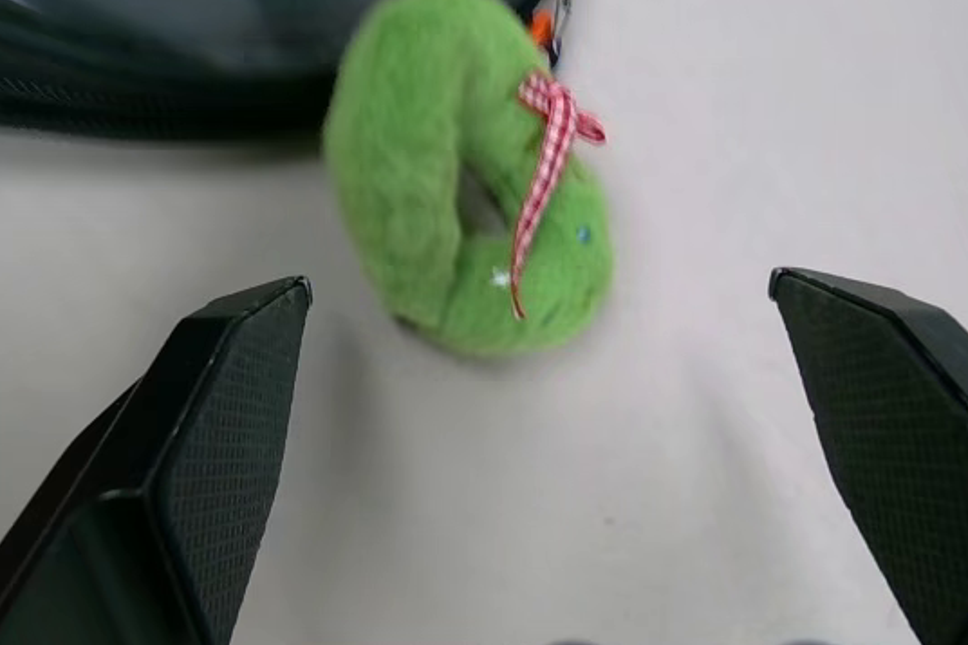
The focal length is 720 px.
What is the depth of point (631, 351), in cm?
16.9
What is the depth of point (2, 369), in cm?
11.1
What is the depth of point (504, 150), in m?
0.14
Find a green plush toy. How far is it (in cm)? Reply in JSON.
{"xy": [445, 93], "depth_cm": 12.4}
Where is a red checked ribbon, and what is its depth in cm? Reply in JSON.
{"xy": [549, 100], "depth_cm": 14.0}
